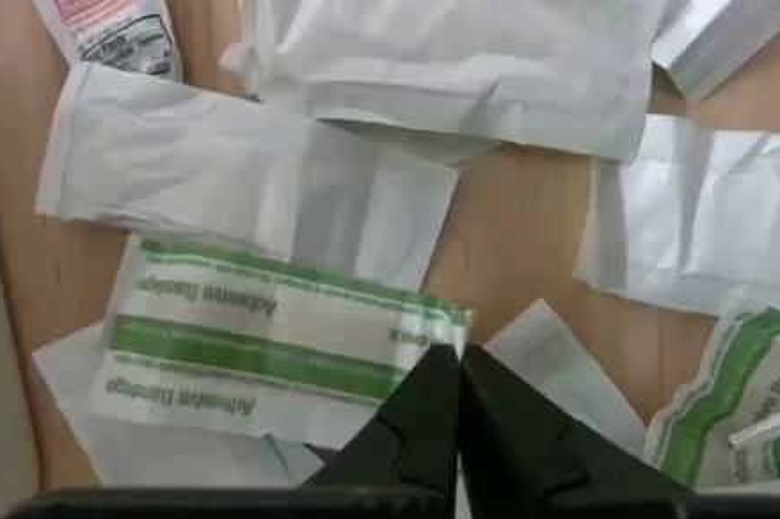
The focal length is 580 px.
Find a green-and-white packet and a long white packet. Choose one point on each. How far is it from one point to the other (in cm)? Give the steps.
Green-and-white packet: pixel (265, 347), depth ~ 11.4 cm
Long white packet: pixel (485, 47), depth ~ 10.5 cm
Gap across the image ~ 7.0 cm
Depth gap = 11.4 - 10.5 = 0.9 cm
Total distance = sqrt(gap across the image**2 + depth gap**2) = sqrt(7.0**2 + 0.9**2) = 7.1 cm
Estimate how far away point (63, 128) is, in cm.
12.0
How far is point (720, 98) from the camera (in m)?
0.105
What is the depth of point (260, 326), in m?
0.114
